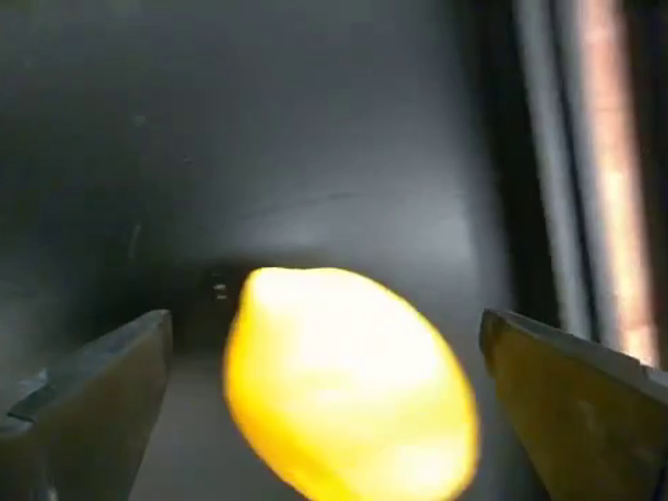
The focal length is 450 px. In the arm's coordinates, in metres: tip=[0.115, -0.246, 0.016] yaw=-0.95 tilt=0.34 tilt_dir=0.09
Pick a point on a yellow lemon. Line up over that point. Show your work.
Yellow lemon: at (347, 383)
Going straight down, the gripper lands at: (336, 328)
Error right in the picture ≈ -0.001 m
Error up in the picture ≈ -0.009 m
Picture right, in the arm's axes = (cos(yaw), sin(yaw)) = (cos(-0.95), sin(-0.95)) = (0.582, -0.813)
Picture up, in the arm's axes = (-sin(yaw), cos(yaw)) = (0.813, 0.582)
Move = error right · picture right + error up · picture up = -0.001 · (0.582, -0.813) + (-0.009) · (0.813, 0.582) = (-0.008, -0.004) m
Target = tip + move = (0.115, -0.246) + (-0.008, -0.004) = (0.107, -0.250) m
Distance to move = √((-0.008)² + (-0.004)²) = 0.009 m
Lined up to begin with (within 0.02 m)? 0.009 < 0.02, so yes
